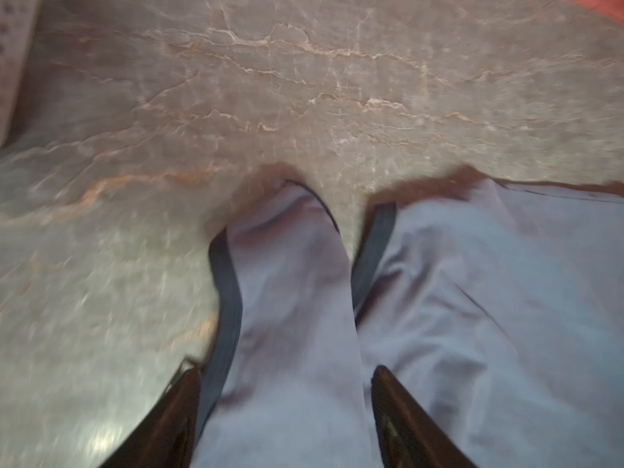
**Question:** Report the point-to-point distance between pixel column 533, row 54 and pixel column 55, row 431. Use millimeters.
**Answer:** roughly 503 mm

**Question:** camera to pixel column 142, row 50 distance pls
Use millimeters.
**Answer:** roughly 172 mm

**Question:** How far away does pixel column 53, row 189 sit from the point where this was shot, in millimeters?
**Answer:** roughly 151 mm

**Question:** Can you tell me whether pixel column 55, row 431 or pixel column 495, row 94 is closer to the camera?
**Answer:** pixel column 55, row 431

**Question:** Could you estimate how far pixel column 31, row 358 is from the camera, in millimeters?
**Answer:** roughly 145 mm

